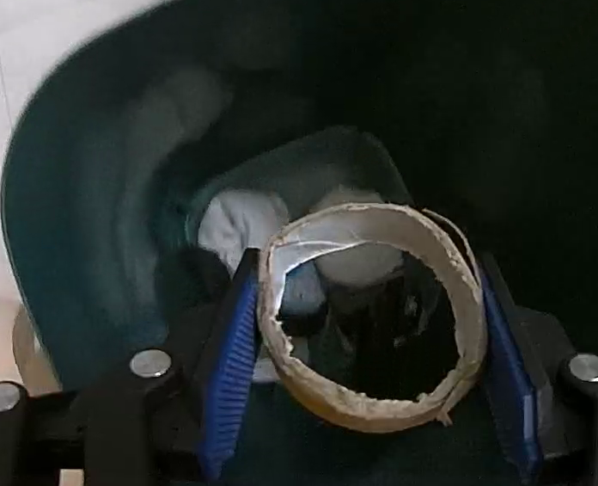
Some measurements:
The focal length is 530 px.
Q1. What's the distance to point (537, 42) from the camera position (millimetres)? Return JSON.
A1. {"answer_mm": 194}

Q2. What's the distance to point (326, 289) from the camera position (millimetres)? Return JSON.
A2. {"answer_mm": 401}

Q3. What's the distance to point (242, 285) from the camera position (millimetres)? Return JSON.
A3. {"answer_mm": 109}

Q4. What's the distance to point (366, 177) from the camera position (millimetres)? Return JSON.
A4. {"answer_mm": 407}

